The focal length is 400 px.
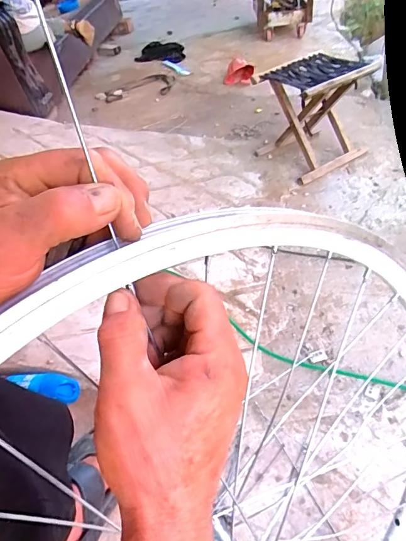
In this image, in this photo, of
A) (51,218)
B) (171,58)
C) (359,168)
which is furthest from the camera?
(171,58)

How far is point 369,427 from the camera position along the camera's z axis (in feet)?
2.288

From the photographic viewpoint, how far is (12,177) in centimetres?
19.7

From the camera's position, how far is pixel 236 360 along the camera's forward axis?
20.6cm

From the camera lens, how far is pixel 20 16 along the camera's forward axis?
4.920 ft

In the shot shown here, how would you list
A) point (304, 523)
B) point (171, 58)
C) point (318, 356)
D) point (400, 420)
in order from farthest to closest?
point (171, 58)
point (318, 356)
point (400, 420)
point (304, 523)

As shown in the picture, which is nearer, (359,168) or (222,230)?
(222,230)

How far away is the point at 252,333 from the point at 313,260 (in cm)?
28.7

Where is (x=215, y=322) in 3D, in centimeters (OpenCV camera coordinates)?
(0.7, 2.8, 21.1)

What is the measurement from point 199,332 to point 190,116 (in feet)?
5.408

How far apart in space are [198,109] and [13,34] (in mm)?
750

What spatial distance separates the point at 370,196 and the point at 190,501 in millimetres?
1159

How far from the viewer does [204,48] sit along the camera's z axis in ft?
7.834

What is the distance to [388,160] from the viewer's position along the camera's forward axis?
4.248ft

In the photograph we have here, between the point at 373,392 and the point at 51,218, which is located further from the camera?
the point at 373,392

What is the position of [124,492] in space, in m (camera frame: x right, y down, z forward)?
(-0.037, 0.103, 0.184)

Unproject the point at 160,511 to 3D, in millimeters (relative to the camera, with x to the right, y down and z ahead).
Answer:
(-19, 109, 179)

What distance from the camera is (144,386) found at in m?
0.188

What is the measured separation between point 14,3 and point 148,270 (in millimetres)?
1718

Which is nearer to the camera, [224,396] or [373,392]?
[224,396]

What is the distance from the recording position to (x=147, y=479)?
178mm

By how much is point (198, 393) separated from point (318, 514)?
1.788 ft

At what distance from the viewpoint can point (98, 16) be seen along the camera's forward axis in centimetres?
245.1
